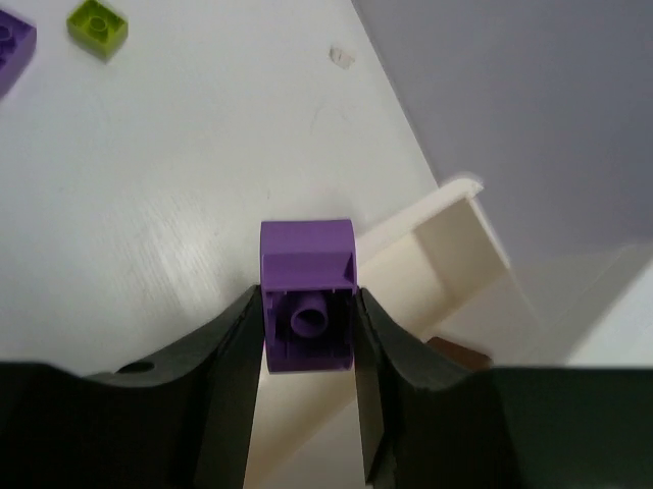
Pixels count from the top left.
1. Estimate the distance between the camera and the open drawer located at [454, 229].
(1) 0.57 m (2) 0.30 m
(2)
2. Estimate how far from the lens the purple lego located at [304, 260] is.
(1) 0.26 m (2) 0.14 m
(2)
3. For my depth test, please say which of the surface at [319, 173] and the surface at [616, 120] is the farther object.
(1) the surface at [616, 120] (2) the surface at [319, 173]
(2)
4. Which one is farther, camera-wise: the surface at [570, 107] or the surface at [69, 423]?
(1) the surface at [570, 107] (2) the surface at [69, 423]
(1)
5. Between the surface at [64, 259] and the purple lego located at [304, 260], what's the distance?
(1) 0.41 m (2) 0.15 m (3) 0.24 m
(3)
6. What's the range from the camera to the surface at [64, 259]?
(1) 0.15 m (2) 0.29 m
(2)
